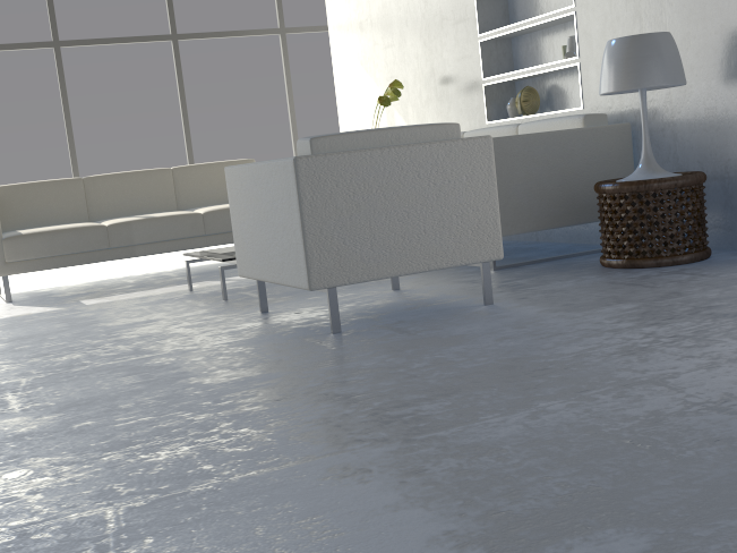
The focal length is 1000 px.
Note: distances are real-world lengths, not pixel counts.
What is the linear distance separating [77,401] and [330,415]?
84 centimetres

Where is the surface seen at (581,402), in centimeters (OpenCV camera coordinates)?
(45, 27, 213)

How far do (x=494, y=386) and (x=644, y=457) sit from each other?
2.14ft

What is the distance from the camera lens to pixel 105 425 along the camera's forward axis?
7.86 feet

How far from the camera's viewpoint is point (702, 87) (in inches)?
171

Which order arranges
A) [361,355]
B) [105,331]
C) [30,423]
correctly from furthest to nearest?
[105,331] → [361,355] → [30,423]

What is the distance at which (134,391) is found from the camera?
2.76 metres

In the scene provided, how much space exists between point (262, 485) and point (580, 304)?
1838 millimetres

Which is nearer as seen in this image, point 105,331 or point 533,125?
point 105,331

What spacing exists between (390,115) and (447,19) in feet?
3.48

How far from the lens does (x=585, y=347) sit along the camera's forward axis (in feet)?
8.80

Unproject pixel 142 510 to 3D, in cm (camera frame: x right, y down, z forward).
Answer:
(-39, 41, 173)

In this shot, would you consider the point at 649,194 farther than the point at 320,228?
Yes

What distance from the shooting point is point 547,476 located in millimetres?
1683

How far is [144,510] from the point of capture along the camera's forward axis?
173 centimetres

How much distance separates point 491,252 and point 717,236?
1365mm

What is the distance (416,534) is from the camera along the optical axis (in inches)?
58.6

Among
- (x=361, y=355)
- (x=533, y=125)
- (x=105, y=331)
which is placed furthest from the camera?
(x=533, y=125)

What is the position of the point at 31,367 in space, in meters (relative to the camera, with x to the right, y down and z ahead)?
(-1.13, 0.31, 3.34)

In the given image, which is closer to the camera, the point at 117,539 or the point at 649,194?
the point at 117,539

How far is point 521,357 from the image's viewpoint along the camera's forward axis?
2643 millimetres

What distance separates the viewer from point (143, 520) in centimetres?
168

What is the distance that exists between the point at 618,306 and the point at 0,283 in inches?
195
